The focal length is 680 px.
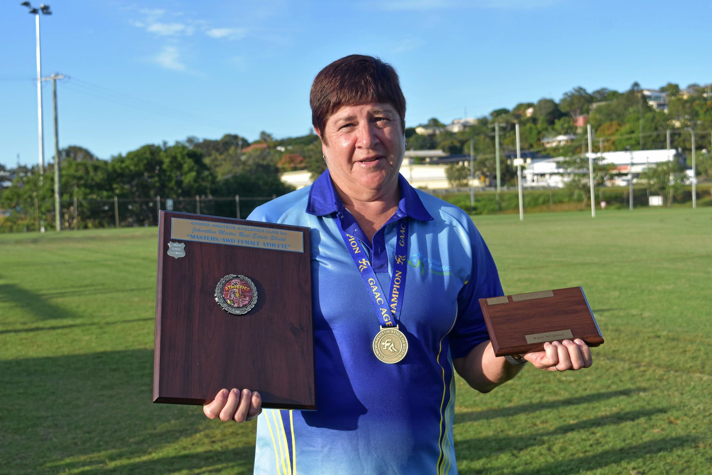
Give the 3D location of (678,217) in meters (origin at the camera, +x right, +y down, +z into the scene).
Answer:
(17.85, -1.13, 37.50)

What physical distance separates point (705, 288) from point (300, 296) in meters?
11.0

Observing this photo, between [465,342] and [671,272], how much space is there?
40.6 ft

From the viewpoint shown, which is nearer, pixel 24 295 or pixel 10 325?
pixel 10 325

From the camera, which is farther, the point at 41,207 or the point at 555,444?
the point at 41,207

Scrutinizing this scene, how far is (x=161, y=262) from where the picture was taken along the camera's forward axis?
6.24ft

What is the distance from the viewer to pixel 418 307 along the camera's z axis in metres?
2.09

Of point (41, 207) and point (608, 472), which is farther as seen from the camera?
point (41, 207)

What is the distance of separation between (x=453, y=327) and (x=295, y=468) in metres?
0.73

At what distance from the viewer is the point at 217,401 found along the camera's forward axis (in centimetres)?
183

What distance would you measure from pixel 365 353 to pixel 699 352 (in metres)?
6.20

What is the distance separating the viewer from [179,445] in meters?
4.81

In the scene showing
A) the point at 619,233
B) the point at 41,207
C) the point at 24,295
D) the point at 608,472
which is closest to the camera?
the point at 608,472

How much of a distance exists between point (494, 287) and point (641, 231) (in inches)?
1001

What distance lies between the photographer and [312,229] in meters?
2.16

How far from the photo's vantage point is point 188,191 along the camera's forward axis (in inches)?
2023

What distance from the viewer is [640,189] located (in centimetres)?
6356

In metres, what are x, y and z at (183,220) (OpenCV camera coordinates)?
(-0.50, -0.05, 1.98)

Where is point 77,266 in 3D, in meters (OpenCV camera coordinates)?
(-7.55, 0.77, 18.34)

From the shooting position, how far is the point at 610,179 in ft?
209

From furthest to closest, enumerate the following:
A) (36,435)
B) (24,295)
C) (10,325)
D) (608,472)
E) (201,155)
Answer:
(201,155), (24,295), (10,325), (36,435), (608,472)

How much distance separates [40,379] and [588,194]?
58.1 m

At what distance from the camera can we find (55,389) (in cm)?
634
